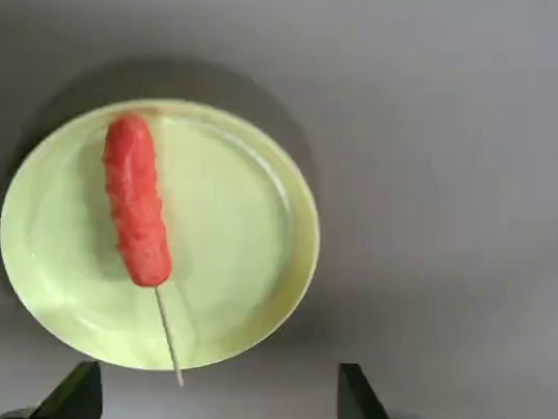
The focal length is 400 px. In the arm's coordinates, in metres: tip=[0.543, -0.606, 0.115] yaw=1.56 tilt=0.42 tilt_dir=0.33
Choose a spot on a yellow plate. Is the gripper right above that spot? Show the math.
Yellow plate: at (230, 234)
Spot straight below the gripper: (205, 229)
Error right in the picture ≈ 0.015 m
Error up in the picture ≈ -0.005 m
Picture right, in the arm's axes = (cos(yaw), sin(yaw)) = (cos(1.56), sin(1.56)) = (0.011, 1.000)
Picture up, in the arm's axes = (-sin(yaw), cos(yaw)) = (-1.000, 0.011)
Move = error right × picture right + error up × picture up = 0.015 × (0.011, 1.000) + (-0.005) × (-1.000, 0.011) = (0.005, 0.015) m
Target = tip + move = (0.543, -0.606) + (0.005, 0.015) = (0.548, -0.591) m
Distance to move = √(0.005² + 0.015²) = 0.016 m
Lined up (within 0.02 m)? 0.016 < 0.02, so yes
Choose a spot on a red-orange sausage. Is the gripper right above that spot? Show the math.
Red-orange sausage: at (137, 199)
Spot straight below the gripper: (205, 229)
Error right in the picture ≈ -0.035 m
Error up in the picture ≈ 0.035 m
Picture right, in the arm's axes = (cos(yaw), sin(yaw)) = (cos(1.56), sin(1.56)) = (0.011, 1.000)
Picture up, in the arm's axes = (-sin(yaw), cos(yaw)) = (-1.000, 0.011)
Move = error right × picture right + error up × picture up = -0.035 × (0.011, 1.000) + 0.035 × (-1.000, 0.011) = (-0.035, -0.035) m
Target = tip + move = (0.543, -0.606) + (-0.035, -0.035) = (0.508, -0.641) m
Distance to move = √((-0.035)² + (-0.035)²) = 0.049 m
Lined up (within 0.02 m)? 0.049 ≥ 0.02, so no
